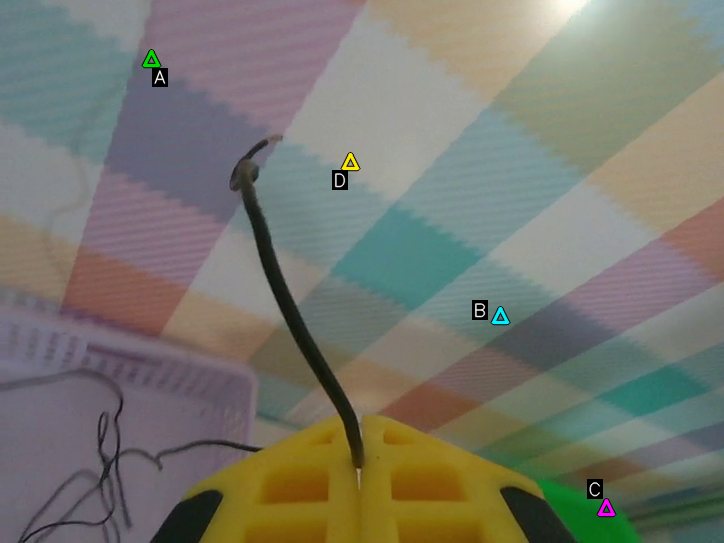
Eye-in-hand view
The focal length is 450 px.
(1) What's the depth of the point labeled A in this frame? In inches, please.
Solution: 9.4 inches
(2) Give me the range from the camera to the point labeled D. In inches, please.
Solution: 11.1 inches
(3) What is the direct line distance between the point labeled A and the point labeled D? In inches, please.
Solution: 4.9 inches
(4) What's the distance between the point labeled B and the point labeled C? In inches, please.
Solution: 18.7 inches
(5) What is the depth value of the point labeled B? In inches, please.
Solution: 15.5 inches
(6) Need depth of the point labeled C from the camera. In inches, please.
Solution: 25.8 inches
